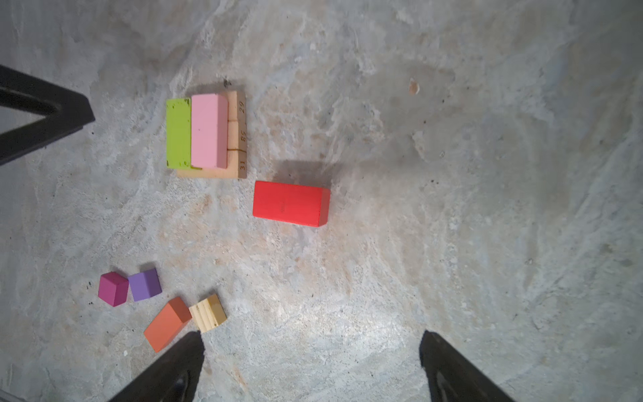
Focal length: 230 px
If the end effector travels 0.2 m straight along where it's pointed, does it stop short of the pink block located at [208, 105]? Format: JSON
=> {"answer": false}
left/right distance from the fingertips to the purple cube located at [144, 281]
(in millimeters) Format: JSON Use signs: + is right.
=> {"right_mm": -193}
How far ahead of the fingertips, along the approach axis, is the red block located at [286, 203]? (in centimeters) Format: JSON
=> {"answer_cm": 10.9}
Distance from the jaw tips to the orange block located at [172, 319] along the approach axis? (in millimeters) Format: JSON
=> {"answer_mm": 118}
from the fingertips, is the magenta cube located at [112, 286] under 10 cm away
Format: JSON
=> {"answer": false}
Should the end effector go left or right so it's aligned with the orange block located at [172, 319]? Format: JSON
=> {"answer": "left"}
